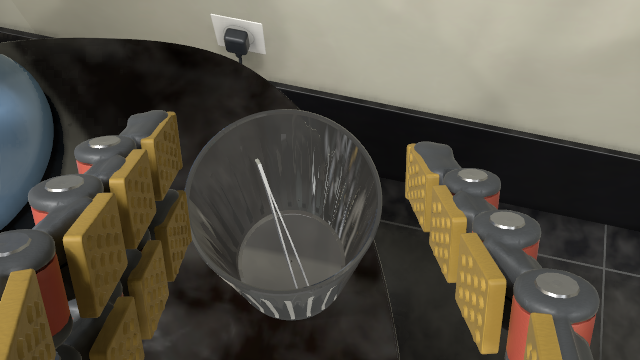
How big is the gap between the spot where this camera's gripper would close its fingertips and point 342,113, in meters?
0.907

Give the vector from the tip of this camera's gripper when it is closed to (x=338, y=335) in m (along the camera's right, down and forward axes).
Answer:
(0.020, 0.108, 0.257)

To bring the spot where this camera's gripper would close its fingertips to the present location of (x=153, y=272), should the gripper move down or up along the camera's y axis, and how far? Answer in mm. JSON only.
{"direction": "down", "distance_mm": 18}

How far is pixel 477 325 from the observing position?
0.118 metres

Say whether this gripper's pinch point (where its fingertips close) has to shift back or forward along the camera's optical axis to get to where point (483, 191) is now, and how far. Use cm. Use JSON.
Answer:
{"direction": "back", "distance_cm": 1.9}

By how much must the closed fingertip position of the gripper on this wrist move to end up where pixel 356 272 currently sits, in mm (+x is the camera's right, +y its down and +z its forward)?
(35, 65, 275)

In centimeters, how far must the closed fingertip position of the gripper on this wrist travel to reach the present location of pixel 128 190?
5.2

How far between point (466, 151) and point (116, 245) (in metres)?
1.024

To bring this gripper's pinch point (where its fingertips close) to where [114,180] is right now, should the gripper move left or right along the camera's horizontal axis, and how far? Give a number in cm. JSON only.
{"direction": "left", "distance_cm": 3.8}

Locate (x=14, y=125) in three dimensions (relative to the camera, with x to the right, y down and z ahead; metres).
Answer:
(-0.232, -0.041, 0.444)

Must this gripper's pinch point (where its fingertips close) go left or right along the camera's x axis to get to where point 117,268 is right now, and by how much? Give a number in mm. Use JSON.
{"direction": "left", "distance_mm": 36}

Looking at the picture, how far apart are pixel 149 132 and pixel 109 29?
93.3 cm

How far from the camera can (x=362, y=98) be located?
102.5 cm

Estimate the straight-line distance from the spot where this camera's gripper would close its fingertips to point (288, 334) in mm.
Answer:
279

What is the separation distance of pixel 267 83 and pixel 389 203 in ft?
2.638

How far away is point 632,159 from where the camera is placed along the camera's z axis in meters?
0.990

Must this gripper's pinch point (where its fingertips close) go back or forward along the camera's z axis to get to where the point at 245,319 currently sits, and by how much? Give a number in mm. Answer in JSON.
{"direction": "forward", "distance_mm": 260}

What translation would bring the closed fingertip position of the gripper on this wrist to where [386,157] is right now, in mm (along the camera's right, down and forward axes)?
(143, -51, 1025)

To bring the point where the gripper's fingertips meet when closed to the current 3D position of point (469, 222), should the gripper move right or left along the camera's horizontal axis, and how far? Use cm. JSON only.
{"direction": "right", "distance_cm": 4.2}

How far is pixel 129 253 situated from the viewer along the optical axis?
150 millimetres
